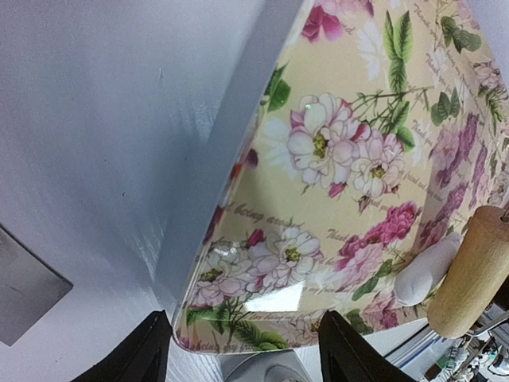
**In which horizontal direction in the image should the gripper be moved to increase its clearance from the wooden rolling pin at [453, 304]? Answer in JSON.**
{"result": "left"}

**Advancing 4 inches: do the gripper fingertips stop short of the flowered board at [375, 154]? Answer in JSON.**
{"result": false}

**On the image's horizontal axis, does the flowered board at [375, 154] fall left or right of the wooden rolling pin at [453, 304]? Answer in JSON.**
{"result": "left"}

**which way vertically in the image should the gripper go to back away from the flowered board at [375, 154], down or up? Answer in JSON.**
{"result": "down"}

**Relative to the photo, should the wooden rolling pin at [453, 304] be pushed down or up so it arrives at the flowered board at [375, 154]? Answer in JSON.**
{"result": "up"}

